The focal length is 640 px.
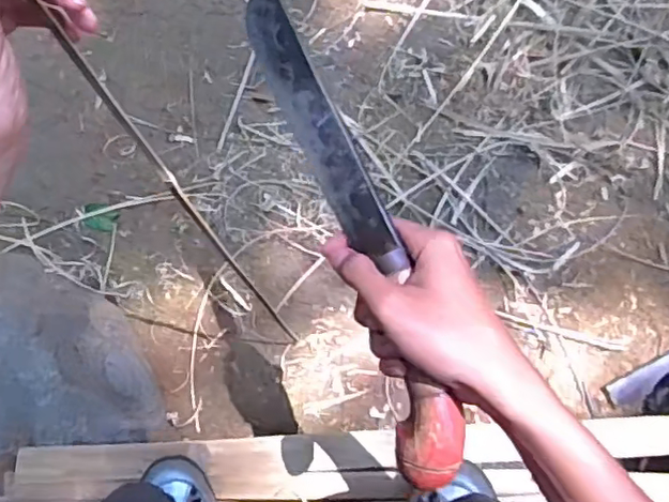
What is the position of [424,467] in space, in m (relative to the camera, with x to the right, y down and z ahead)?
(0.051, 0.127, 0.390)

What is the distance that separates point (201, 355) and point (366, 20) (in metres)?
0.553

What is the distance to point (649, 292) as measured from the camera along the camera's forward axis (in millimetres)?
946

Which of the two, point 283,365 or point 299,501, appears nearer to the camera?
point 299,501

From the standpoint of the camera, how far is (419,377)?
0.387 m

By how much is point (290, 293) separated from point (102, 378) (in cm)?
29.0

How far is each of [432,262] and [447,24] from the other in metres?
0.692

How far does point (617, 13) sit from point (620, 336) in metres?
0.448

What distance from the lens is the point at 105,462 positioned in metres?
0.679

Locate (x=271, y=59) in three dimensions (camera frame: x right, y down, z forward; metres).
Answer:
(-0.045, -0.134, 0.446)

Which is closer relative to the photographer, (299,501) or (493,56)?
(299,501)

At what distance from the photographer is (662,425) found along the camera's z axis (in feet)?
2.556

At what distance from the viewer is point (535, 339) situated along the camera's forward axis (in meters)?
0.930

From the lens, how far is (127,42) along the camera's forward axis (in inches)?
37.38

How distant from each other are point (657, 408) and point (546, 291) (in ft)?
0.658

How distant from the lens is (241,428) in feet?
2.906

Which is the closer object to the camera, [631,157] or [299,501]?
[299,501]

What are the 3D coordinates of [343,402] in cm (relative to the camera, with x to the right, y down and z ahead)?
(0.8, 21.1, 90.5)

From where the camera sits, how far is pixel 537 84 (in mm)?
957

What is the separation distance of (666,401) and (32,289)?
0.831 meters

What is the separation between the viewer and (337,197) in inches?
16.74
